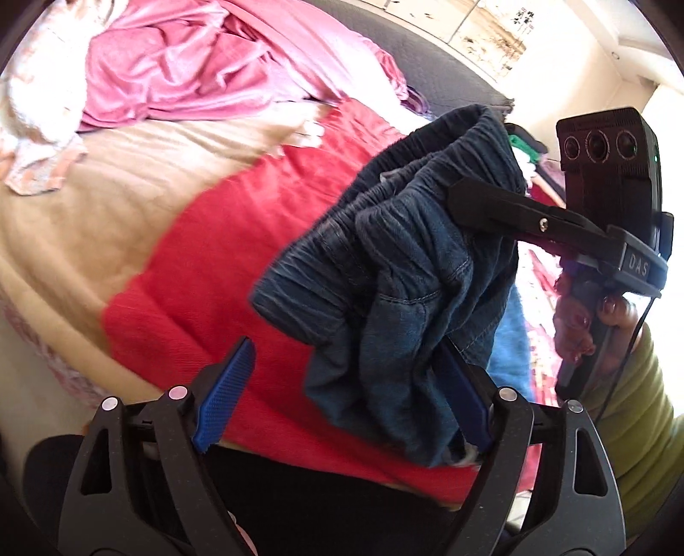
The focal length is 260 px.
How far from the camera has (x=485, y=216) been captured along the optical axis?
86 mm

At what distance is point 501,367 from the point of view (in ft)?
0.71

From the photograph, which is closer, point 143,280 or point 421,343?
point 421,343

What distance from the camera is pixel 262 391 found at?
0.12m

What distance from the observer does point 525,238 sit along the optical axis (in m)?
0.09

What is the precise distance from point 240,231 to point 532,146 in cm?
220.5

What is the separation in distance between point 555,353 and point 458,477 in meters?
0.32

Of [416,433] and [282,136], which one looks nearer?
[416,433]

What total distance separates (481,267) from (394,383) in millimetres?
59

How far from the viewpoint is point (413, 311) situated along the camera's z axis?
90 millimetres

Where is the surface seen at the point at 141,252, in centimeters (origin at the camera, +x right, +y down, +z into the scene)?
(-14.3, -1.5, 14.8)

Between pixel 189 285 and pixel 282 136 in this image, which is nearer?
pixel 189 285

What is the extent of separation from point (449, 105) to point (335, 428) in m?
2.25

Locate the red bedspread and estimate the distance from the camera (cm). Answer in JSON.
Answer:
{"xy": [239, 265], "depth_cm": 16.2}

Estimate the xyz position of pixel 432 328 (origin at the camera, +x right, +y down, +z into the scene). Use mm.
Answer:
(36, 22, 98)

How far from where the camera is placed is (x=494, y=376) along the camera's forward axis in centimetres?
20.8

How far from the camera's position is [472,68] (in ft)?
5.06

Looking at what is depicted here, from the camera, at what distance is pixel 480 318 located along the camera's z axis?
111mm
